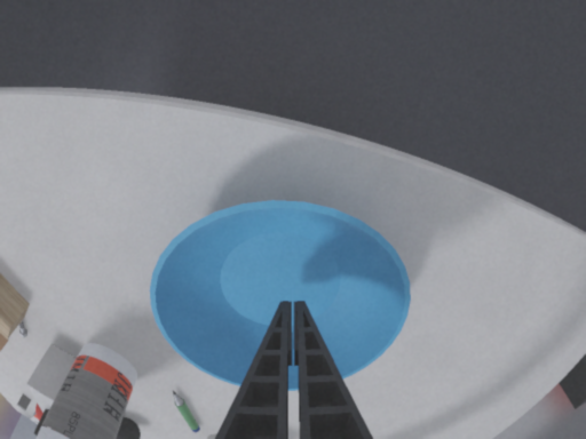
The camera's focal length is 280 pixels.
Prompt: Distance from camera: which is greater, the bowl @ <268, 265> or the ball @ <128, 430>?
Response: the ball

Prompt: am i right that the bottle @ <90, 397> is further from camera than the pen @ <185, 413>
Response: nope

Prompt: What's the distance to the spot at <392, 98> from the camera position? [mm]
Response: around 873mm

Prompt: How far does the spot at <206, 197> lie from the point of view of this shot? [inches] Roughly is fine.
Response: around 6in

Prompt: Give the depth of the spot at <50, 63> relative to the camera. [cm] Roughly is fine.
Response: around 72cm

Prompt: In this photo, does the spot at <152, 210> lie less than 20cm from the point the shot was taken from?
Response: yep

